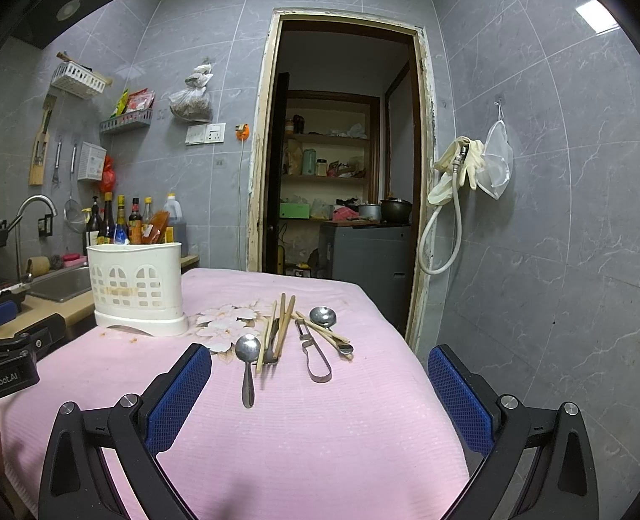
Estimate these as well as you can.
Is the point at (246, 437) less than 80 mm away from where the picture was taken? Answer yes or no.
No.

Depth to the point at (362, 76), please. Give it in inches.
Estimated at 76.4 in.

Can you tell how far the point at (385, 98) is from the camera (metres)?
Approximately 1.957 m.

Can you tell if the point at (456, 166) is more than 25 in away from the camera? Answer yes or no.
Yes.

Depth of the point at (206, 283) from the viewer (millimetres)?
Roughly 568 mm.

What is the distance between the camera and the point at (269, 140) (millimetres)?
1024 mm, roughly.

